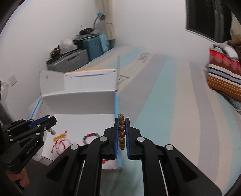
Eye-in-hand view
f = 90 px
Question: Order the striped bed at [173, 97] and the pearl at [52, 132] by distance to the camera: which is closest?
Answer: the pearl

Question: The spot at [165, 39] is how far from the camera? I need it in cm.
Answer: 88.5 centimetres

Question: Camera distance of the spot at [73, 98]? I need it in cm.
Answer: 30.9 centimetres

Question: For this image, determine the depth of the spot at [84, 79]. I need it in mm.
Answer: 506 millimetres

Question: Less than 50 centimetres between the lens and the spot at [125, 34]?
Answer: no

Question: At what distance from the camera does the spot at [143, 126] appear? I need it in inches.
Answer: 13.1 inches

